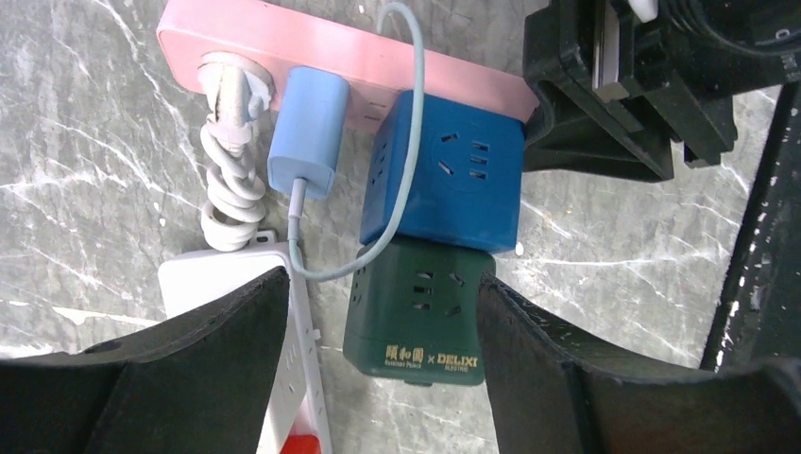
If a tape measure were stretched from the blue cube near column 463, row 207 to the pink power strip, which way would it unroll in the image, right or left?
left
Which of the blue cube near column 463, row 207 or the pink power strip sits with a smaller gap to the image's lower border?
the blue cube
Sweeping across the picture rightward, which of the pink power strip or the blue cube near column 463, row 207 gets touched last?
the blue cube
